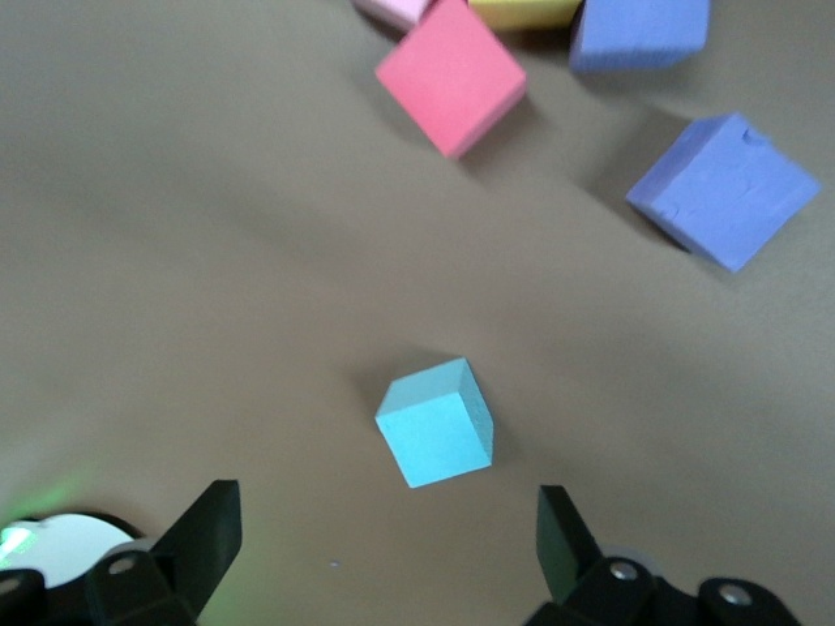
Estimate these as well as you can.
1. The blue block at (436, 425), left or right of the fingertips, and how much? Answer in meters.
right: 0.020 m
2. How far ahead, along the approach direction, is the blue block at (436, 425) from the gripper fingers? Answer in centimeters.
17.1 cm
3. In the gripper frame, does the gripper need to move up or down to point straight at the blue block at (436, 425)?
down
